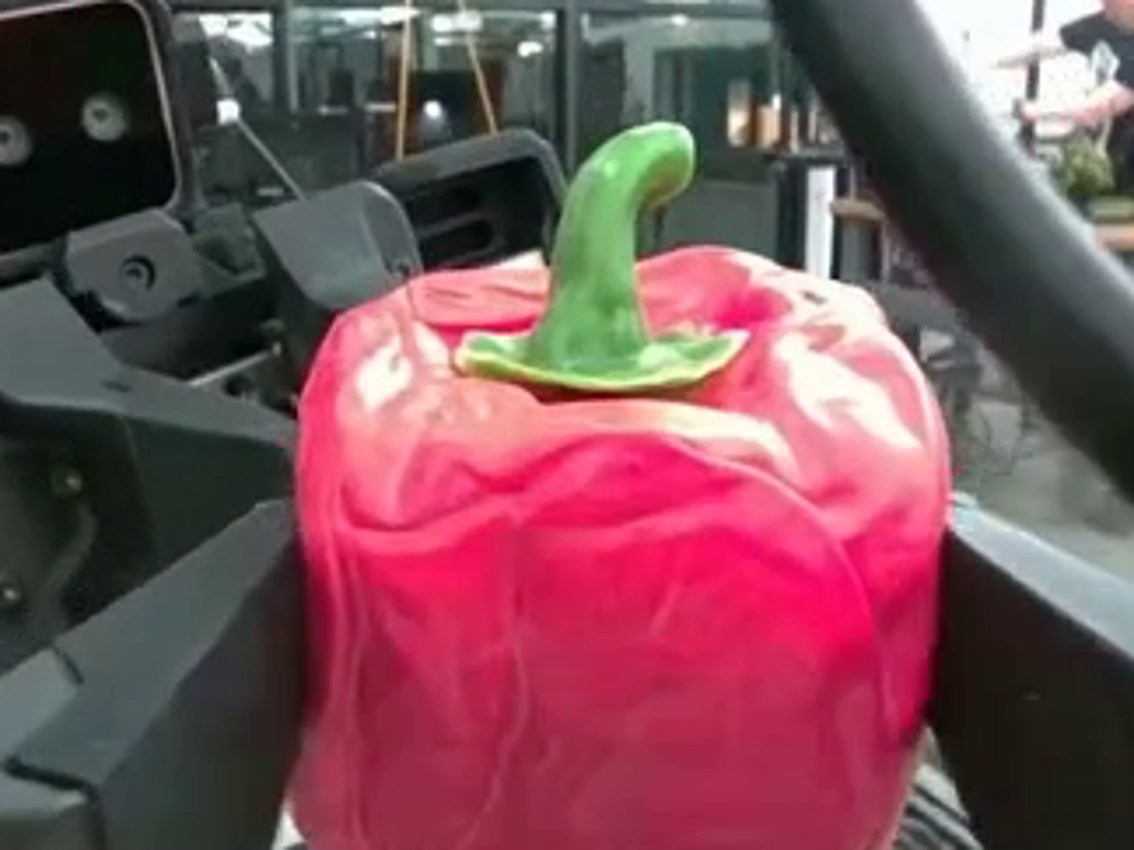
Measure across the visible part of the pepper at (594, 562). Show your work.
Real span ≈ 5.2 cm
Endpoints: (305, 559), (938, 566)
Apparent span = √((938 − 305)² + (566 − 559)²) = 633 px
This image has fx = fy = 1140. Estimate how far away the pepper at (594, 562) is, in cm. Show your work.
Depth = focal length × real span ÷ apparent span = 1140 × 5.2 ÷ 633 = 9.4 cm
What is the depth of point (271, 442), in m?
0.13
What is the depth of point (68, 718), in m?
0.07
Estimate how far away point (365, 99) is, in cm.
440.6
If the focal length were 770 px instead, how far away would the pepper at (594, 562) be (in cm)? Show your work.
Depth = focal length × real span ÷ apparent span = 770 × 5.2 ÷ 633 = 6.3 cm
